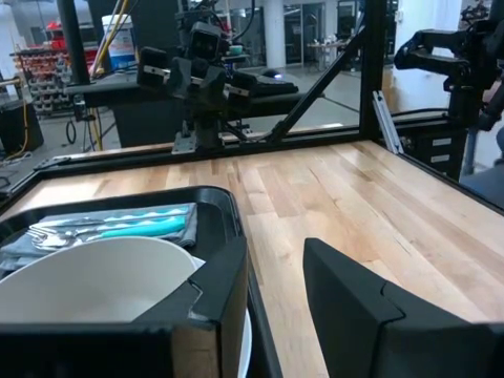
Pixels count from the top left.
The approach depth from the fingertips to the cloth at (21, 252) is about 27.6 centimeters.
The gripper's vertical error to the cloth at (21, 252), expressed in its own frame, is 16.0 centimeters down.
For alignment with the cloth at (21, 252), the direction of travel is left.
